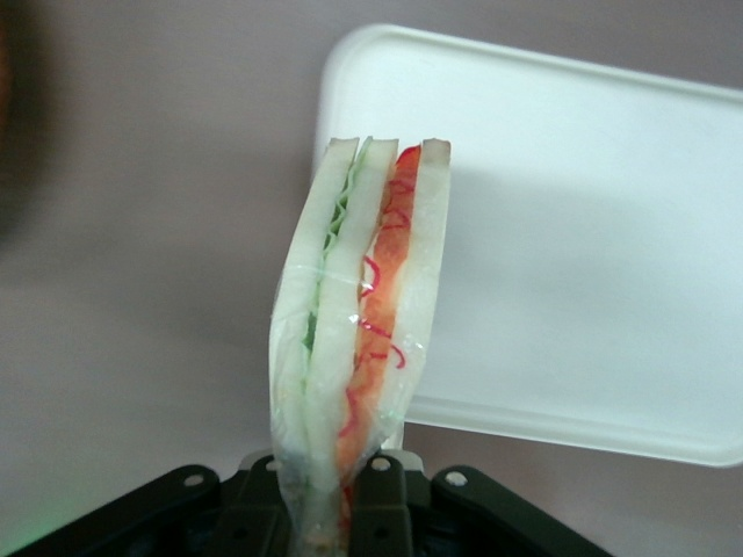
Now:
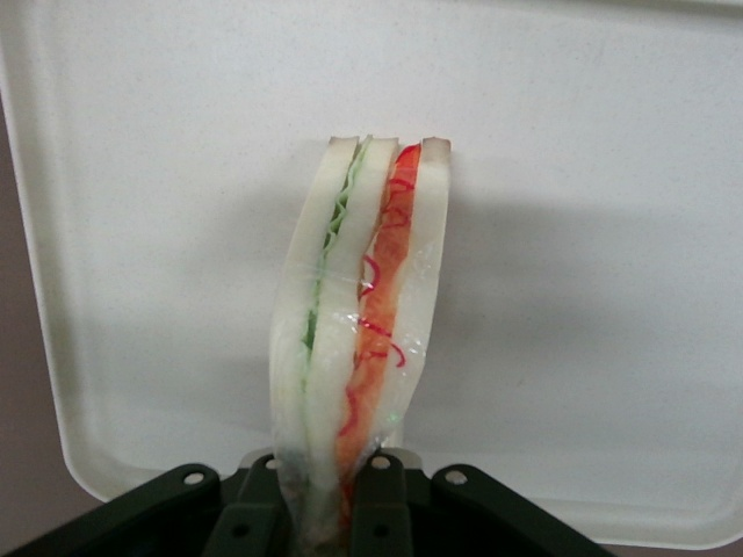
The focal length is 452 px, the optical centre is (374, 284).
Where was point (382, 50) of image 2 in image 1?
[566, 113]
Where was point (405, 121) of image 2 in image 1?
[572, 160]
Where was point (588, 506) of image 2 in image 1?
[642, 430]
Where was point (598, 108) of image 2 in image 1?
[703, 161]
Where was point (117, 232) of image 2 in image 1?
hidden
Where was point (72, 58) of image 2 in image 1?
[357, 103]
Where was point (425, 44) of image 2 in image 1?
[596, 112]
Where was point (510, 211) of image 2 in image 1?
[629, 224]
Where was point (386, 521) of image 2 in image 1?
on the gripper
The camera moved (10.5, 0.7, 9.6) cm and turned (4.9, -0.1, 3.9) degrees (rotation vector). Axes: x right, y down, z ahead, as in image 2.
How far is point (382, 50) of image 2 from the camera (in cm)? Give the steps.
Match in image 1: (566, 113)
Lens distortion: small
Corrected for the turn = (566, 113) rotated by (-4.9, 0.1, -3.9) degrees = (551, 144)
Parallax in x = 551 − 382 = 169 px
Pixels from centre = 551 − 374 = 177 px
Depth = (focal length × move right − pixels from centre × move ahead) / parallax = (452 × 10.5 − 177 × 9.6) / 169 = (4746 − 1699.2) / 169 = 3046.8 / 169 = 18.0 cm
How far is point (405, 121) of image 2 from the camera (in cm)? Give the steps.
Match in image 1: (572, 160)
Lens distortion: small
Corrected for the turn = (572, 160) rotated by (-4.9, 0.1, -3.9) degrees = (561, 188)
Parallax in x = 561 − 405 = 156 px
Pixels from centre = 561 − 374 = 187 px
Depth = (focal length × move right − pixels from centre × move ahead) / parallax = (452 × 10.5 − 187 × 9.6) / 156 = (4746 − 1795.2) / 156 = 2950.8 / 156 = 18.9 cm
